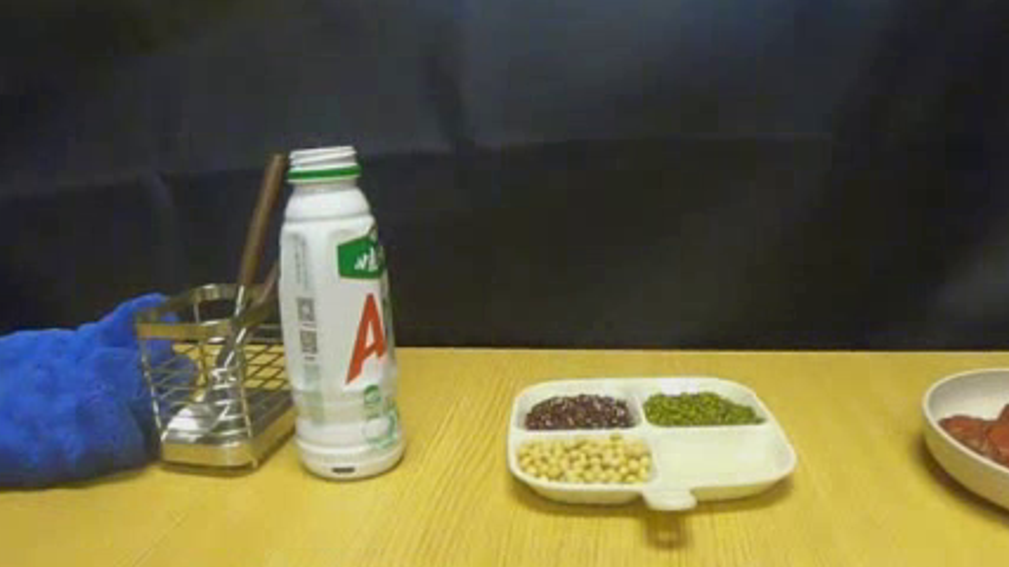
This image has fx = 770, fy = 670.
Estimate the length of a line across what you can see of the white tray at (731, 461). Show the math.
True span ≈ 17.7 cm
Edges: (506, 444), (790, 444)
Span in the image = 790 - 506 = 284 px
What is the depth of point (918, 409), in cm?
50.8
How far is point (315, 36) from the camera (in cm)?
65.6
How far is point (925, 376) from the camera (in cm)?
57.2
